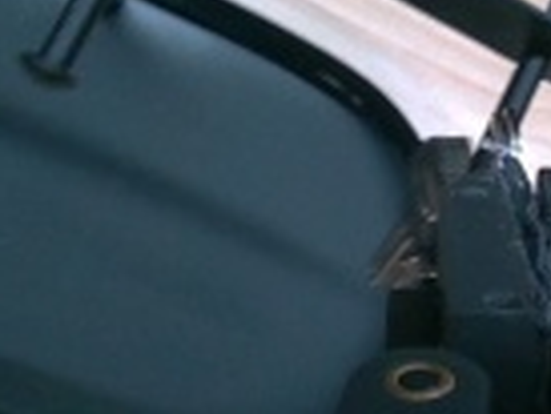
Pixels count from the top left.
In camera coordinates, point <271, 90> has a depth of 32.7 cm.
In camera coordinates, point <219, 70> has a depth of 32.5 cm.
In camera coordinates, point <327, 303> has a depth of 32.4 cm.
